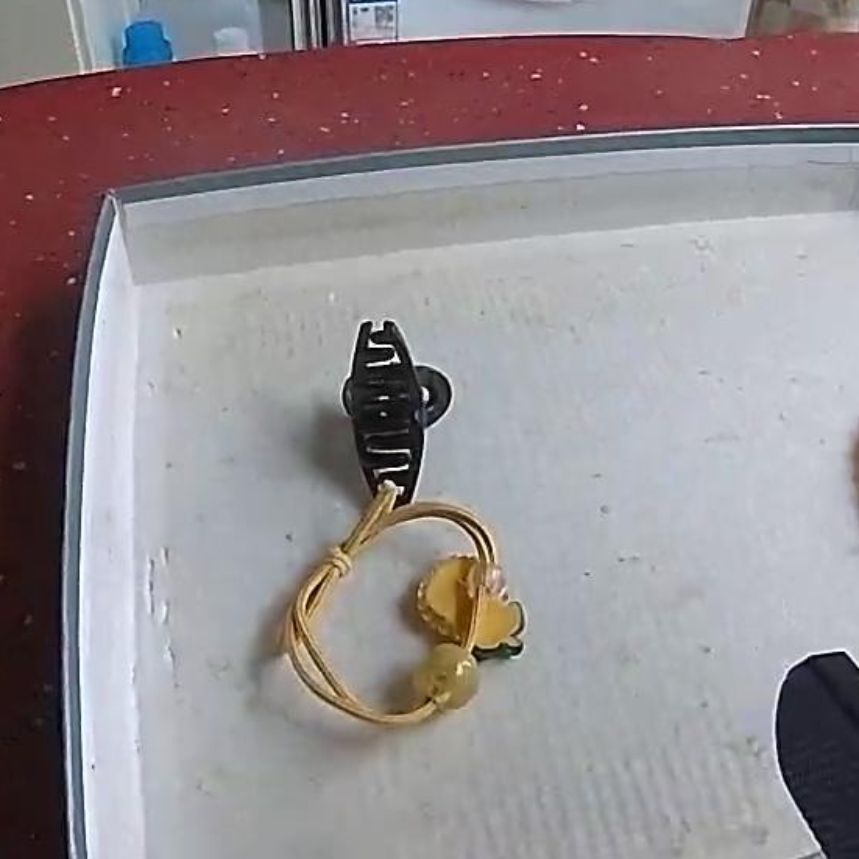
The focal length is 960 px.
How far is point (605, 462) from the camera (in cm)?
23.7
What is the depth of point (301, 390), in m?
0.259
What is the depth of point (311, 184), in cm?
27.8
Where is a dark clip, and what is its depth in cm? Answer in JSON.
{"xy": [388, 399], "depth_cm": 22.5}
